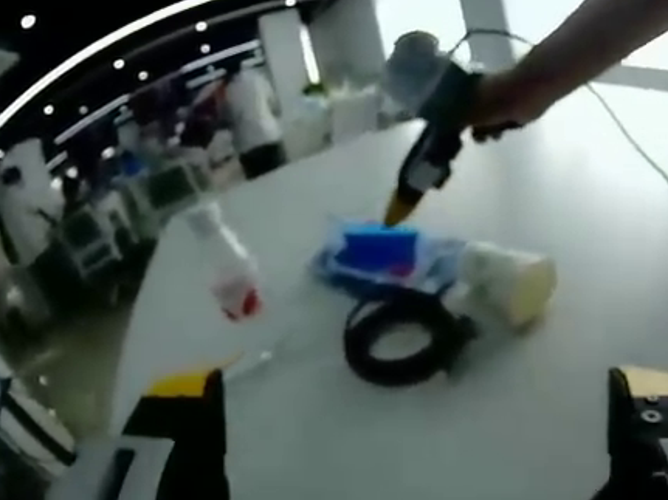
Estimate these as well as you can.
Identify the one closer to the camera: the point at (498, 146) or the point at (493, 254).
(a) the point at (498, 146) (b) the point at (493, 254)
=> (b)
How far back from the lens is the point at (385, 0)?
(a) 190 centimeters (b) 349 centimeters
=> (b)
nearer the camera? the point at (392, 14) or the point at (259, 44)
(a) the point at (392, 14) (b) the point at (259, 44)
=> (a)
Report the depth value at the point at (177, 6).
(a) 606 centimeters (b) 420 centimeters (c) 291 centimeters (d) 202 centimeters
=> (c)
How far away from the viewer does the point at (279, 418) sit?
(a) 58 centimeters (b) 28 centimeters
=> (b)
